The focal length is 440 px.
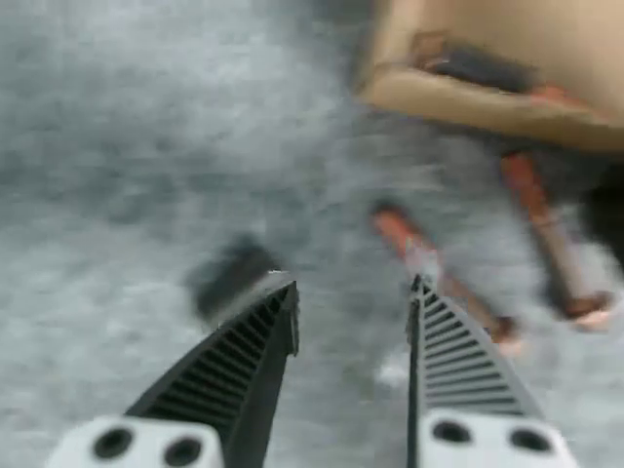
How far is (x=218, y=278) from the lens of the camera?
0.17 metres

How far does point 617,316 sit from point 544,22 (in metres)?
0.12

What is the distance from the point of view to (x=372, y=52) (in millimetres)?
157

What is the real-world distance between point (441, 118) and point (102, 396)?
164 millimetres

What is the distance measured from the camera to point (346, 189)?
0.16m

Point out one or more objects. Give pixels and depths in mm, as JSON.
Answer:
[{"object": "dark sleeve", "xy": [229, 275], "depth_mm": 166}]

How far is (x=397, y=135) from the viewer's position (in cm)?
16.3

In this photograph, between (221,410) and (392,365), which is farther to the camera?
(392,365)

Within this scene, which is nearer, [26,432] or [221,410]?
[221,410]

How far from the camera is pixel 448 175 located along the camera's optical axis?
165 millimetres

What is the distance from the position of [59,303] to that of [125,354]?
3.1 centimetres

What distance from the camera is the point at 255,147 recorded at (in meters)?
0.16

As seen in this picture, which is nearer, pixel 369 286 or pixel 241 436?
pixel 241 436

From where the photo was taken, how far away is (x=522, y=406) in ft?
0.27

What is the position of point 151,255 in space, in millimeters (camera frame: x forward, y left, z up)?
(164, 59, -8)

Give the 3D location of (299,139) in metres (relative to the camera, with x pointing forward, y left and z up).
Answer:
(0.162, 0.004, 0.035)

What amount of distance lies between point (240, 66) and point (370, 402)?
5.35 inches

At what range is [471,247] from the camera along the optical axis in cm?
16.8
